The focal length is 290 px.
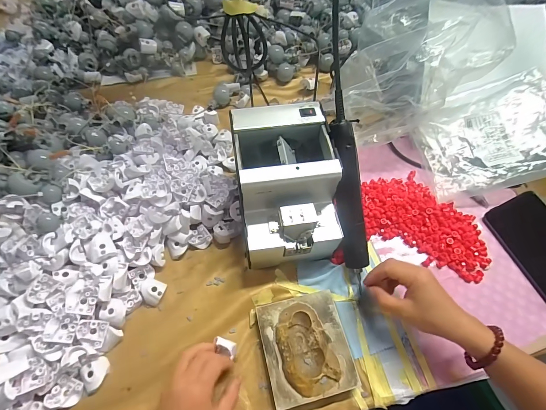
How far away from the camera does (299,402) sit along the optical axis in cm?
33.6

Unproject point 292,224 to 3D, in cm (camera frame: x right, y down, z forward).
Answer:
(2.4, 2.4, 36.4)

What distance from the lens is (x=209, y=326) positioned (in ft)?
1.298

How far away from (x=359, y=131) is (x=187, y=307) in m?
0.430

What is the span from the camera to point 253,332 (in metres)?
0.392

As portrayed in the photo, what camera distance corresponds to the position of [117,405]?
1.135 ft

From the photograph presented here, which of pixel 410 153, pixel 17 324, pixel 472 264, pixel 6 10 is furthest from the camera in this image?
pixel 6 10

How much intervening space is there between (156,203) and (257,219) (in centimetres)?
15.7

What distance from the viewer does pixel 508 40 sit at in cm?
46.7

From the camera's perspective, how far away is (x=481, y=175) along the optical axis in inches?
20.24

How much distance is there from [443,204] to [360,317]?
24.9cm

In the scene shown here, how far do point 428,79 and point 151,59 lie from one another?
0.551 m

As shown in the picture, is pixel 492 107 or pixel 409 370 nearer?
pixel 409 370

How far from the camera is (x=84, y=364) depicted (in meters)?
0.354

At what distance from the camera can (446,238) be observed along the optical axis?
0.461 meters

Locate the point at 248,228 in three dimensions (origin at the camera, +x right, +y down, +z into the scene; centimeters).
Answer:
(-3.2, 3.0, 38.3)

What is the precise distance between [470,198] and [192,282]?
0.495 metres

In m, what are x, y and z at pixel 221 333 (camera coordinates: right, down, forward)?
(-0.069, 0.171, 0.392)

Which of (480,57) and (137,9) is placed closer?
(480,57)

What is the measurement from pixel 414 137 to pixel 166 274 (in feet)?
1.653

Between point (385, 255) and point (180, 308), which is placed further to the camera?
point (385, 255)

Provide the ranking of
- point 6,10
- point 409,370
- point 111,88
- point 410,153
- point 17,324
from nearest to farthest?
point 17,324, point 409,370, point 410,153, point 111,88, point 6,10

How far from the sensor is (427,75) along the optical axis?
1.541 feet
